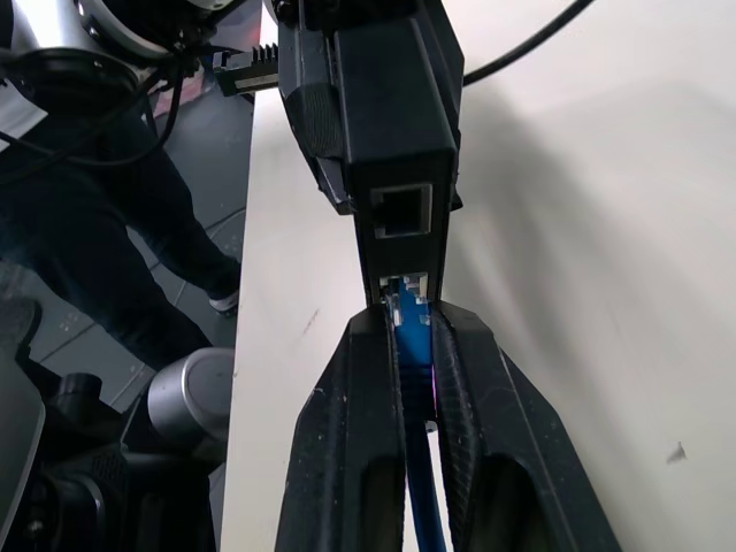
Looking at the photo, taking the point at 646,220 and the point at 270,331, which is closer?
the point at 646,220

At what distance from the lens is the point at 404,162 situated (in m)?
0.074

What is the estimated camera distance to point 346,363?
74 mm

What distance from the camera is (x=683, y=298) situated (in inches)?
6.48

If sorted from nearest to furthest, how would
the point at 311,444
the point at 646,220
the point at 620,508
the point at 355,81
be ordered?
the point at 311,444 → the point at 355,81 → the point at 620,508 → the point at 646,220

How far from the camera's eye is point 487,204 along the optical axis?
0.732ft

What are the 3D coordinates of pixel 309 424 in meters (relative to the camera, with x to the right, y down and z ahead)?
(-0.007, 0.021, 0.065)

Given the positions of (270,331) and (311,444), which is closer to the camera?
(311,444)

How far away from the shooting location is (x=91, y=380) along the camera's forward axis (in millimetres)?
437

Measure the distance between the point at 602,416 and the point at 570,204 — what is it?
0.320 ft

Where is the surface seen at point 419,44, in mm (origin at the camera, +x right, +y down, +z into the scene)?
(11, -45, 87)

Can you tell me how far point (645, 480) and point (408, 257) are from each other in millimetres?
113

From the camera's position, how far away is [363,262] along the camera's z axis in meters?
0.092

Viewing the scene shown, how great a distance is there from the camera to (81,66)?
0.230 m

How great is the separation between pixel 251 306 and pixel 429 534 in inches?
7.46

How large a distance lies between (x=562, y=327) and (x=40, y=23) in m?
0.280

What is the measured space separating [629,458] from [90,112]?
0.304 meters

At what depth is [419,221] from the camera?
8.4 cm

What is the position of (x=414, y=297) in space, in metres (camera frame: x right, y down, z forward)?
(0.011, 0.005, 0.096)

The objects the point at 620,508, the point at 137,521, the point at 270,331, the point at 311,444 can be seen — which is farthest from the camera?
the point at 137,521

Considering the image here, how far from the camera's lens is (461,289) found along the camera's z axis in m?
0.201

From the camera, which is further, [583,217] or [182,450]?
[182,450]
